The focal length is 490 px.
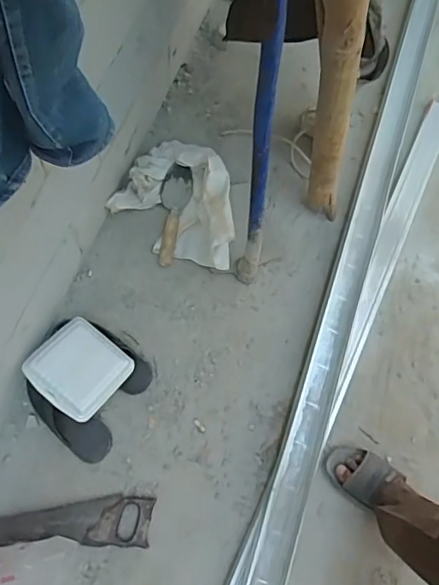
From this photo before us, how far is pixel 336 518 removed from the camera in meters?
1.123

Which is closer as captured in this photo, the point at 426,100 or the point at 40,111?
the point at 40,111

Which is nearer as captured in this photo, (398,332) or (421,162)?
(398,332)

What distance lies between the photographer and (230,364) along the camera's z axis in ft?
4.044

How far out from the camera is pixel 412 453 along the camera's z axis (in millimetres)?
1203

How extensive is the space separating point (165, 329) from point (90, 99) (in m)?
0.756

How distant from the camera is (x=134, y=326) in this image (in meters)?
1.238

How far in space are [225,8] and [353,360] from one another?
4.039 ft

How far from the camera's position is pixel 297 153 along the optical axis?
4.627ft

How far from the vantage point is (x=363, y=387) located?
125.0 cm

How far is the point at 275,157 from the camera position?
141.9 centimetres

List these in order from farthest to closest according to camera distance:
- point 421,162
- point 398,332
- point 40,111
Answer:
1. point 421,162
2. point 398,332
3. point 40,111

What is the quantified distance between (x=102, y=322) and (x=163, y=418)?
278 millimetres

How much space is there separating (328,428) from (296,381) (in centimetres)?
12.5

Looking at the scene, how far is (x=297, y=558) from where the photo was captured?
109.2 cm

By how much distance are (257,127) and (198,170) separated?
0.455 metres

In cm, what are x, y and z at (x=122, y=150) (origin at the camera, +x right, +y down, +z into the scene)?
(-25.8, -37.6, 126.4)

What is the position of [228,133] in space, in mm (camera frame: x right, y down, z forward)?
(26, -476, 1442)

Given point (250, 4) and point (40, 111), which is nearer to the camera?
point (40, 111)

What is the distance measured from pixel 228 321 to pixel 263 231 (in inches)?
10.69

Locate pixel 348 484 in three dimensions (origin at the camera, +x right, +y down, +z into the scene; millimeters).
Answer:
(280, 416, 1146)

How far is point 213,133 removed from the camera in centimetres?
144.9

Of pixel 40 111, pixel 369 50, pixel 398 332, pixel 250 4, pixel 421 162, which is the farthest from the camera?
pixel 421 162
